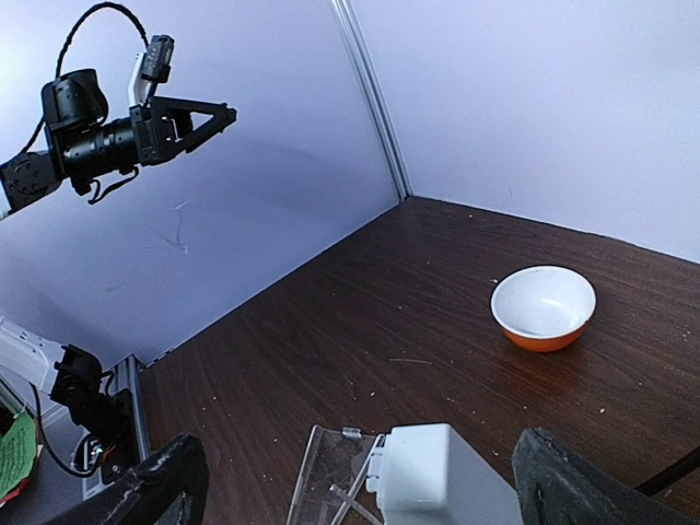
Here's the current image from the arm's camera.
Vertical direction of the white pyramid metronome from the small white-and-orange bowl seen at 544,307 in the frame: down
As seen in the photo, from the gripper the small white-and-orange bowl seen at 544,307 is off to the right.
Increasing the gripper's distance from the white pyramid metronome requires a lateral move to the left.
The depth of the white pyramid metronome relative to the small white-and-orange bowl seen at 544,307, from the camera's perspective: closer.
